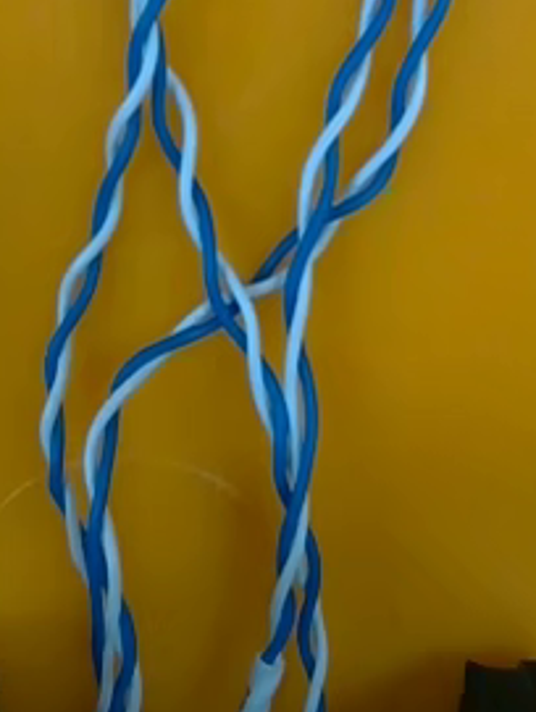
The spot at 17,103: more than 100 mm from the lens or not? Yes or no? no
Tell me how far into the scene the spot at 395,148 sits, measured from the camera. about 89 mm
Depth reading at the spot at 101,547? about 100 mm
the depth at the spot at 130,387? about 94 mm
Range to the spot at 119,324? about 94 mm
